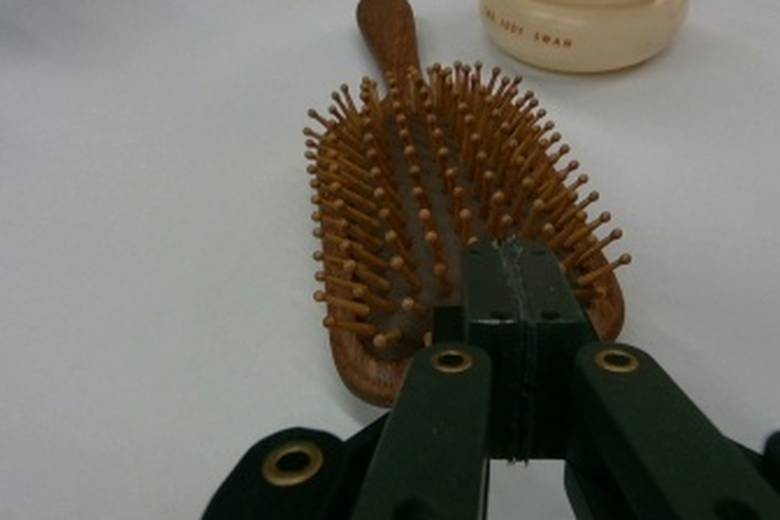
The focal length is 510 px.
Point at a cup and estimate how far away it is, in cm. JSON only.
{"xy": [583, 15], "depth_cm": 22.1}
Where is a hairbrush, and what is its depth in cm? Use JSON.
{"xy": [456, 189], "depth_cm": 16.6}
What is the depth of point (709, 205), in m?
0.185
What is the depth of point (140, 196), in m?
0.202
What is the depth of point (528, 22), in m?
0.230
